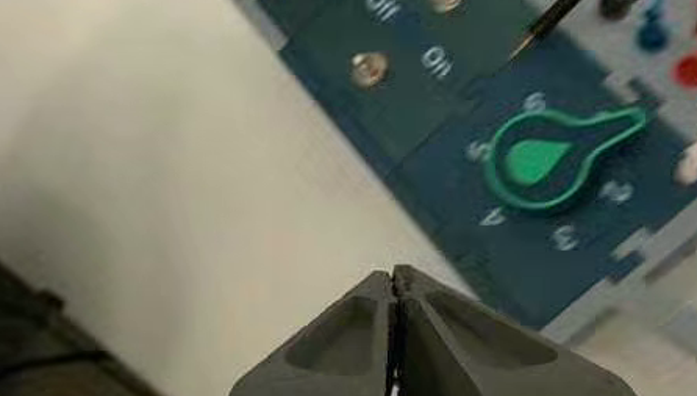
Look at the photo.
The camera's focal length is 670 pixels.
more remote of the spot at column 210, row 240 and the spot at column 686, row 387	the spot at column 210, row 240
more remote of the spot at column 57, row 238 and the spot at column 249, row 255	the spot at column 57, row 238
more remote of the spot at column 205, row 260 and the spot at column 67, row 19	the spot at column 67, row 19
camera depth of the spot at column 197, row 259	469 millimeters
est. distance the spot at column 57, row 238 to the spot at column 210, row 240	144 millimeters
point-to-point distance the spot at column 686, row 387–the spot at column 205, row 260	304 millimeters
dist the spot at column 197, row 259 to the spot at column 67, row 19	269 millimeters
